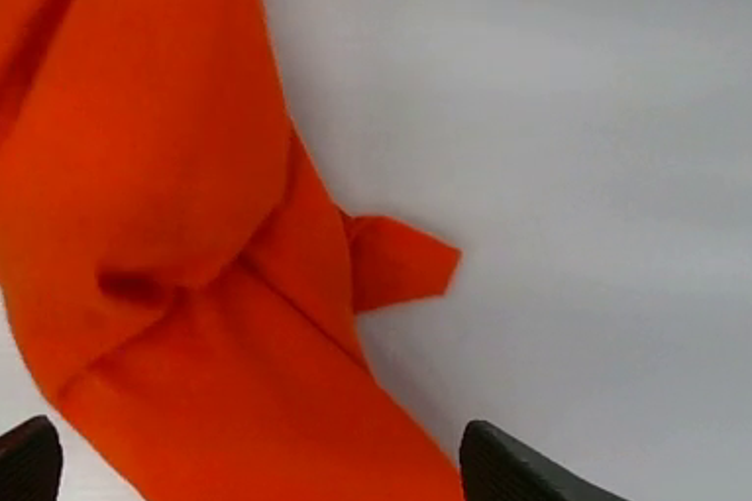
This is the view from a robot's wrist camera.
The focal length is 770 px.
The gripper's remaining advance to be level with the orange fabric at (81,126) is 142 mm.
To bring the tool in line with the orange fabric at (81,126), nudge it left.
